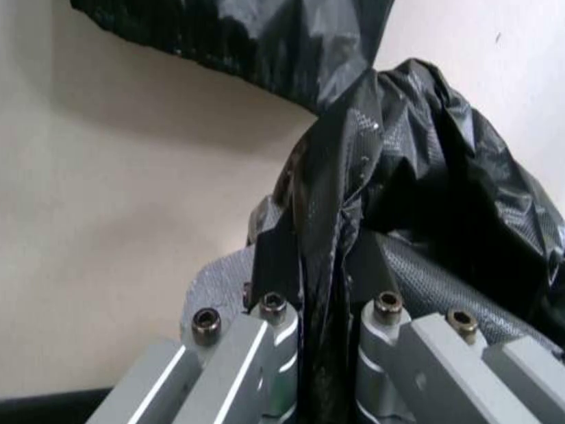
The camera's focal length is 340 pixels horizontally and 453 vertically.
The surface at (122, 118) appears at a camera distance of 30.0 cm.
The bag seen at (324, 259) is at a depth of 11.1 cm.
The z-distance from the camera to the surface at (109, 4) is 20.3 cm.
